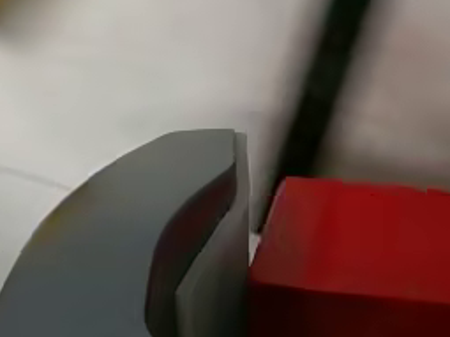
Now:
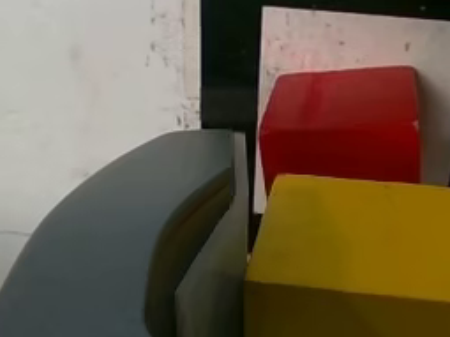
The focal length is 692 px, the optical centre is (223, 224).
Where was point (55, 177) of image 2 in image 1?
[108, 120]
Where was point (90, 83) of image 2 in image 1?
[182, 21]
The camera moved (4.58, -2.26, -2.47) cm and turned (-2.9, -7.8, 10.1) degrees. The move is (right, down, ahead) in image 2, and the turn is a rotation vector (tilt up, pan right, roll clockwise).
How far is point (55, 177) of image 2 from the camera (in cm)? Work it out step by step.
Match in image 1: (108, 120)
Lens distortion: small
With the camera's turn undone = (108, 120) rotated by (2.9, 7.8, -10.1) degrees = (183, 99)
Shift in x = 183 − 55 = 128 px
Pixels from centre = 183 − 223 = -40 px
Depth = (focal length × move right − pixels from centre × move ahead) / shift = (692 × 4.58 − (-40) × (-2.47)) / 128 = (3169.36 − 98.8) / 128 = 3070.56 / 128 = 24.0 cm
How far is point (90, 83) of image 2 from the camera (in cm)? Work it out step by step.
Match in image 1: (182, 21)
Lens distortion: small
With the camera's turn undone = (182, 21) rotated by (2.9, 7.8, -10.1) degrees = (237, -15)
Shift in x = 237 − 90 = 147 px
Pixels from centre = 237 − 223 = 14 px
Depth = (focal length × move right − pixels from centre × move ahead) / shift = (692 × 4.58 − 14 × (-2.47)) / 147 = (3169.36 − (-34.58)) / 147 = 3203.94 / 147 = 21.8 cm
